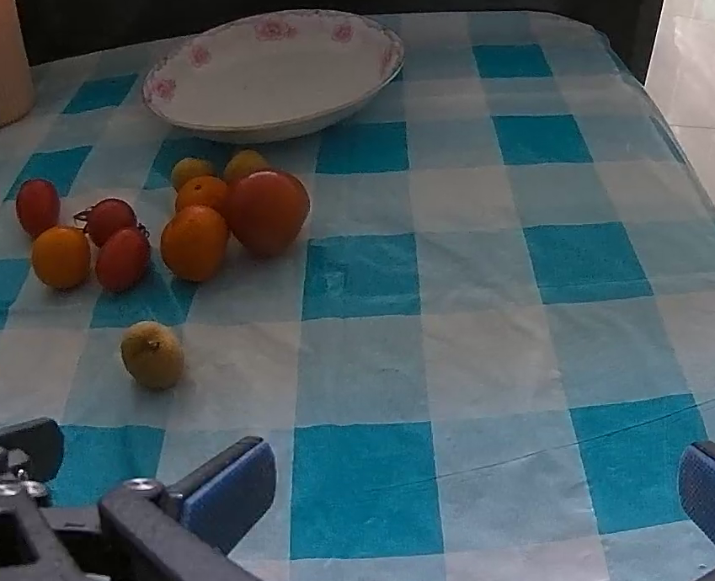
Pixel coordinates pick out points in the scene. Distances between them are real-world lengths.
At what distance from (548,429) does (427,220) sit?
0.139 metres

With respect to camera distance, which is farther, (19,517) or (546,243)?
(546,243)

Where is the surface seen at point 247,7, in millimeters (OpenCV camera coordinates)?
(-105, -245, 508)

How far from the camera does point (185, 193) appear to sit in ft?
1.083

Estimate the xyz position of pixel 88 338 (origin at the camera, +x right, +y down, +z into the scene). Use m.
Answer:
(-0.135, 0.023, 0.292)

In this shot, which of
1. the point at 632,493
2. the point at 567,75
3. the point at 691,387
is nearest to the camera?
the point at 632,493

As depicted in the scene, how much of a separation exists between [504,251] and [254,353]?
0.436ft

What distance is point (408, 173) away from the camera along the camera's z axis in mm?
364

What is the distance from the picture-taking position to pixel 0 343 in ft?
0.961

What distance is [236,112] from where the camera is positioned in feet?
1.366

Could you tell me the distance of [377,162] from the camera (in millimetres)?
375

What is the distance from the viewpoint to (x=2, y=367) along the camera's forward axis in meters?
0.282

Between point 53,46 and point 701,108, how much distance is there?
107.3cm

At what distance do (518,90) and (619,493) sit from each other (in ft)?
1.002

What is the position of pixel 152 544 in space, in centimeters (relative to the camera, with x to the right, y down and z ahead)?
(-2.8, 3.2, 7.4)

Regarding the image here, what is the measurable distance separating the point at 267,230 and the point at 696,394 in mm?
212

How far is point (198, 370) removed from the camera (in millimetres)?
275

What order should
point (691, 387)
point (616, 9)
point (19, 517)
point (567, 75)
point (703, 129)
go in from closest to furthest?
point (19, 517)
point (691, 387)
point (567, 75)
point (616, 9)
point (703, 129)

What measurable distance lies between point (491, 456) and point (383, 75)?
0.896 feet

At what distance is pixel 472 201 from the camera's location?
34.1 cm

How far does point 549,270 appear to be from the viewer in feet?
0.977

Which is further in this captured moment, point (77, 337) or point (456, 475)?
point (77, 337)

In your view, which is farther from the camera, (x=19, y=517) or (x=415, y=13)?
(x=415, y=13)
